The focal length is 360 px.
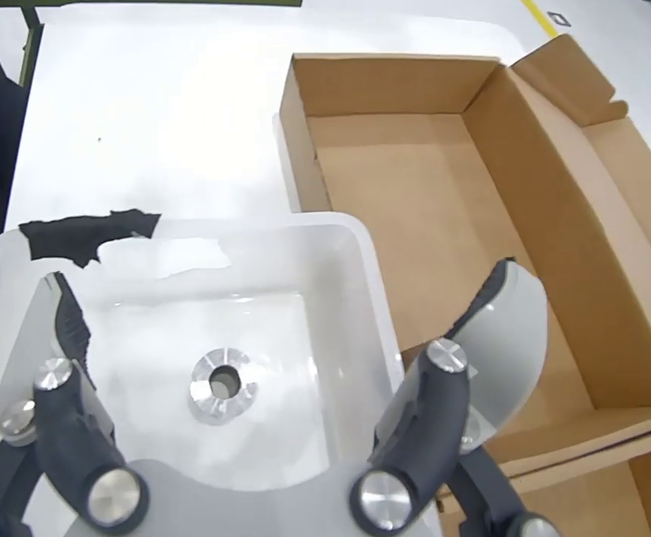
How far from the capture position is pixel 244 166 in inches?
12.54

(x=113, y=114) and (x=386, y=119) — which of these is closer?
(x=113, y=114)

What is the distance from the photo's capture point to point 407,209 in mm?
338

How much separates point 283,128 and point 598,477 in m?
0.384

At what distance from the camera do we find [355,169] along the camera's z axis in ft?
1.117

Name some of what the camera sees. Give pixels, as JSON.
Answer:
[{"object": "clear plastic bin", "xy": [355, 259]}]

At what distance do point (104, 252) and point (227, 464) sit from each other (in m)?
0.154

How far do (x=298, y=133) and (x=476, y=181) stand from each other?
18.9 cm

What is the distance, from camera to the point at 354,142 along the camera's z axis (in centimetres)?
35.3

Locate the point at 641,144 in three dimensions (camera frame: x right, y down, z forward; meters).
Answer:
(0.384, -0.150, 0.464)

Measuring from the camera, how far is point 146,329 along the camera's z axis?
24.4cm

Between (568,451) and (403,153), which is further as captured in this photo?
(403,153)

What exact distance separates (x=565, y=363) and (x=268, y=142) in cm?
31.8

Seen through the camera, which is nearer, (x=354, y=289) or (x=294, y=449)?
(x=354, y=289)

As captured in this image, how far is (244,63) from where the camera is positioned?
0.368m

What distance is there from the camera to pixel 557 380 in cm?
31.1

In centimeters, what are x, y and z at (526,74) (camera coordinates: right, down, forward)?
(19.7, -19.0, 36.7)

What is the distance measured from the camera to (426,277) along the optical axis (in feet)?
1.033
